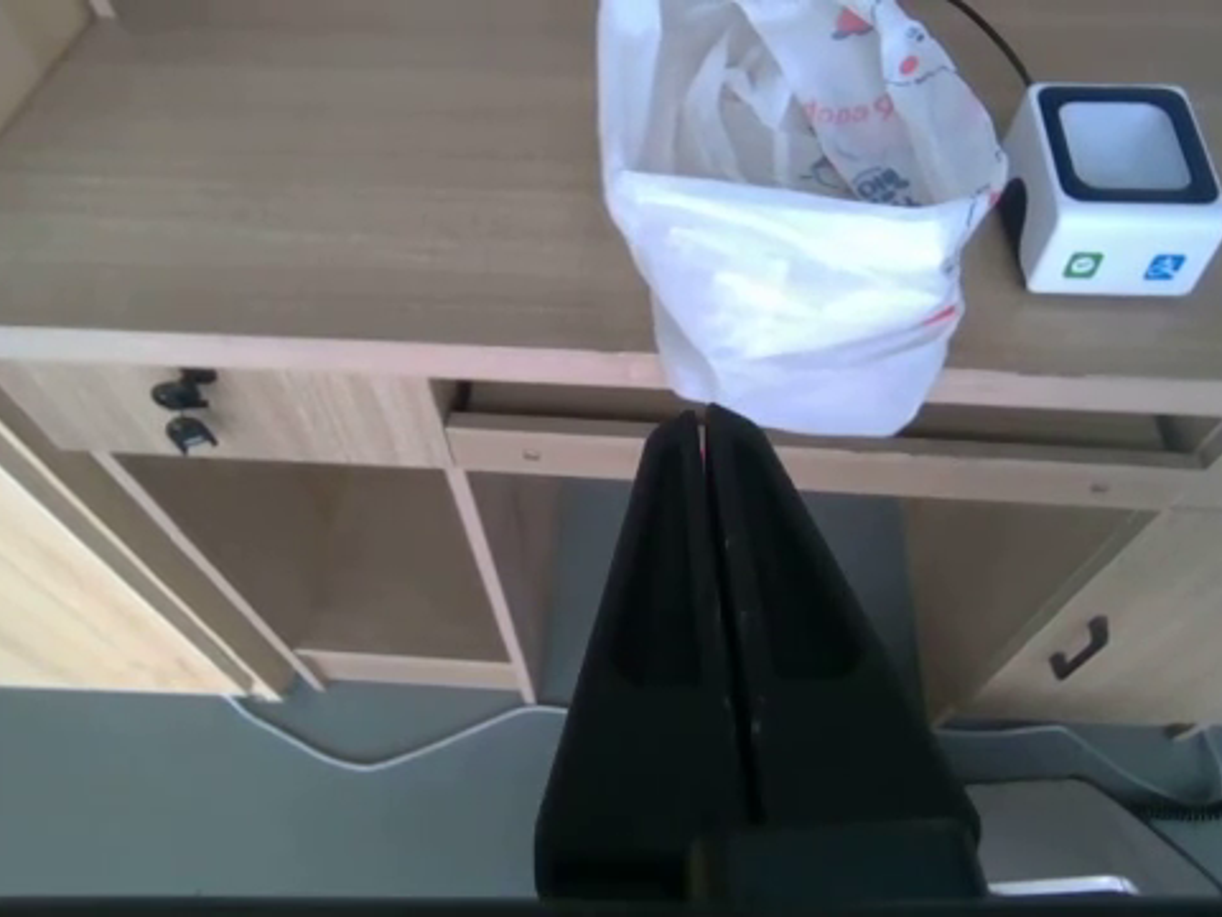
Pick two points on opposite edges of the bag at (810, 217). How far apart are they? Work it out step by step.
Physical span ≈ 17.0 cm
Opposite edges: (614, 217), (981, 217)
Span in the image = 981 - 614 = 367 px
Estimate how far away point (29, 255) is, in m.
0.511
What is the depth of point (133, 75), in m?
0.620
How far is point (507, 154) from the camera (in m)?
0.565
